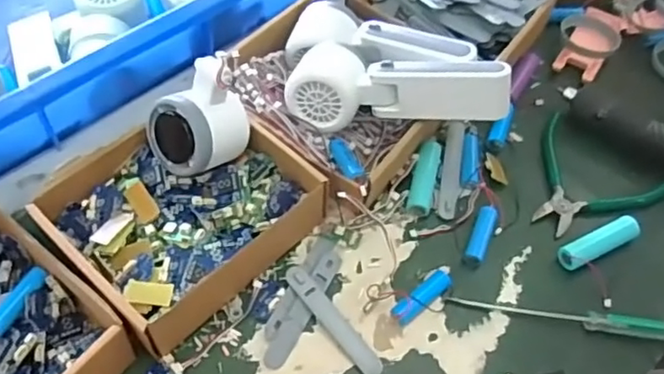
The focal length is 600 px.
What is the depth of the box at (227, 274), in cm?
44.0
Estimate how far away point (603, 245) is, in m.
0.455
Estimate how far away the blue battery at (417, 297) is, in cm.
42.8
